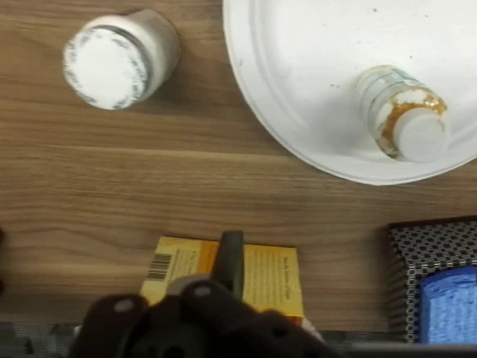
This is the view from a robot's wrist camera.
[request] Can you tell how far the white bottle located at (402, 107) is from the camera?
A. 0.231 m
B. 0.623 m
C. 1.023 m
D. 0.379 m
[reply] A. 0.231 m
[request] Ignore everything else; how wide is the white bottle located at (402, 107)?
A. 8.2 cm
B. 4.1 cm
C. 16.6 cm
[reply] B. 4.1 cm
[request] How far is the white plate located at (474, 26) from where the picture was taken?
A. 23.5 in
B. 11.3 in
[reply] B. 11.3 in
